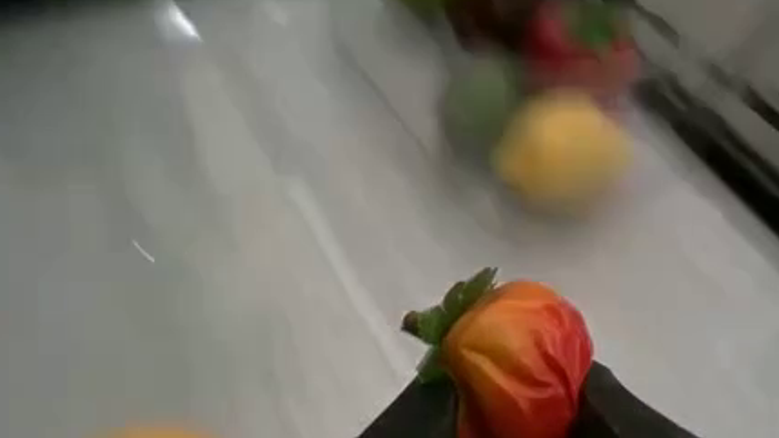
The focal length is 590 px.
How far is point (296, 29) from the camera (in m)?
0.378
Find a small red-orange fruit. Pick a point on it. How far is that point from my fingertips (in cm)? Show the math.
Where the fingertips would meet: pixel (507, 394), depth ~ 10.9 cm
Small red-orange fruit: pixel (518, 375), depth ~ 9.1 cm
Ahead = object depth - fingertip depth = 9.1 - 10.9 = -1.8 cm
Right of the fingertips ~ 0.0 cm
Down from the fingertips ~ -0.6 cm
Distance = sqrt(ahead**2 + right**2 + down**2) = sqrt((-1.8)**2 + 0.0**2 + (-0.6)**2) = 1.9 cm
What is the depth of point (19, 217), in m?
0.283
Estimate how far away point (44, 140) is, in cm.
31.1
